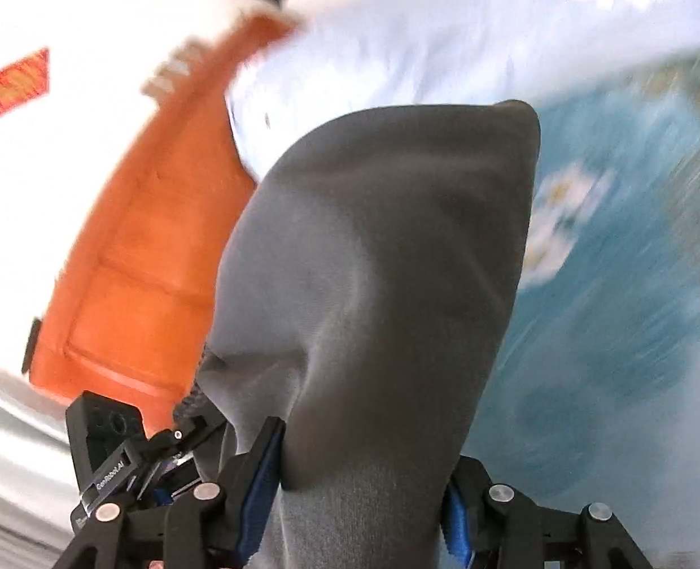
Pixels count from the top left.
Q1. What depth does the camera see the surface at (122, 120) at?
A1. 0.949 m.

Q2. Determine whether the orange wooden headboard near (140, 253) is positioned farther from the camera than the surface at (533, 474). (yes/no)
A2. Yes.

